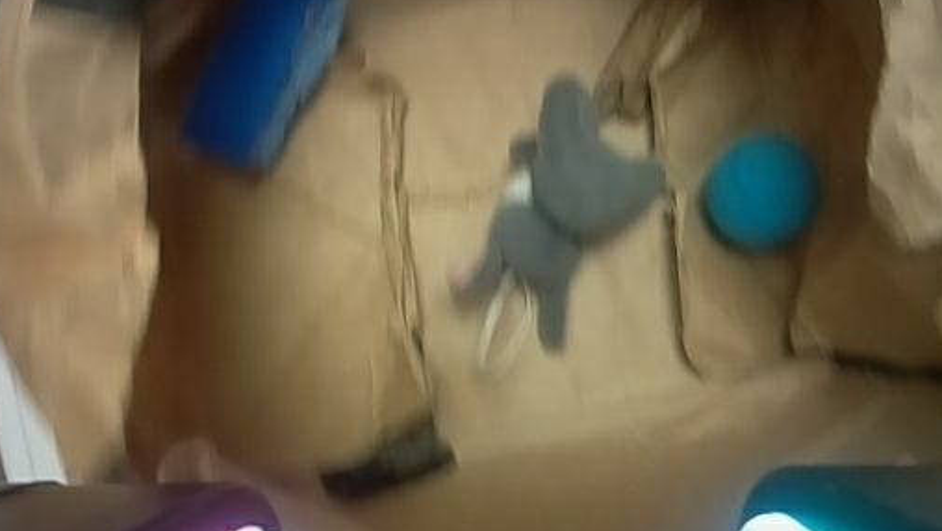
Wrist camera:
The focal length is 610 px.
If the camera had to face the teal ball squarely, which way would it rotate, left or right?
right
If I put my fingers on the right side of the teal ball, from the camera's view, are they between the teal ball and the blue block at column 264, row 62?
no
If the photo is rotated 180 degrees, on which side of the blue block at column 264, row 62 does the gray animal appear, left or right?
left
